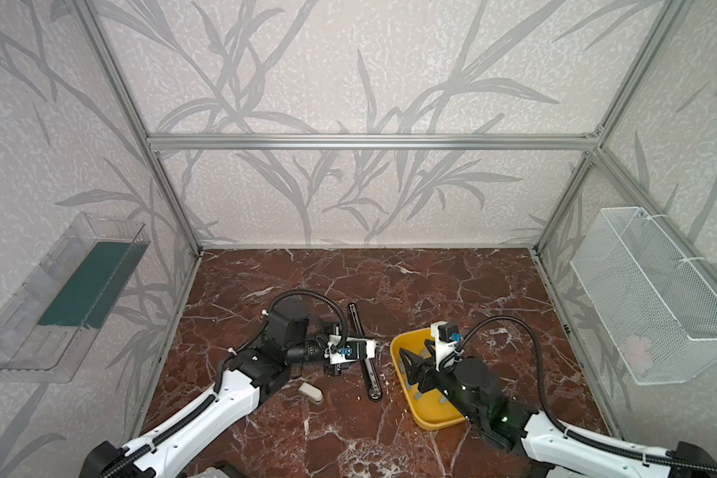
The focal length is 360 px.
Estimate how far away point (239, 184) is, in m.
1.086
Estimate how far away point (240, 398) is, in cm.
52.8
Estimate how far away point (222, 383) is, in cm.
53.9
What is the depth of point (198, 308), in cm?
108.2
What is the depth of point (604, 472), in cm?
49.6
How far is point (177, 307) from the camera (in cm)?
113.7
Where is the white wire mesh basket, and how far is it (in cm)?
(652, 325), 79.9 cm
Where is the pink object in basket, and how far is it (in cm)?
(637, 347), 75.0 cm
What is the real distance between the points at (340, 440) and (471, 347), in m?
0.432
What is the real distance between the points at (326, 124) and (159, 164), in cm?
47.5
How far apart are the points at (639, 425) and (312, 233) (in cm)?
103.9
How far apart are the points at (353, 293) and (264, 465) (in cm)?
52.7
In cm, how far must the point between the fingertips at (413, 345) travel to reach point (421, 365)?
9.3
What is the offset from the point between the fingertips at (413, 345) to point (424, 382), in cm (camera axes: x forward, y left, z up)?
-9.5, -0.7, -5.4
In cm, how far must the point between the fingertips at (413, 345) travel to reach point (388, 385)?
17.6
